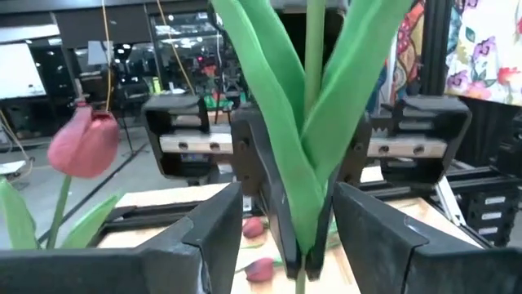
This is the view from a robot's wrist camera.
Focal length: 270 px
<question>Shift the hand to face the green stem near (312, 49): how much over and up or down?</question>
<answer>5 mm to the right, 57 mm up</answer>
<question>For alignment with the leaf near (86, 228), what lateral step should the arm take?</question>
<answer>140 mm to the left</answer>
<question>How far in front of the tool tip does the leaf near (86, 228) sit along the gripper's pointing direction, ignoring sideways offset?</question>
<answer>About 63 mm</answer>
<question>Could you estimate how far the green stem near (312, 49) is from the camera?</question>
<answer>About 80 mm</answer>
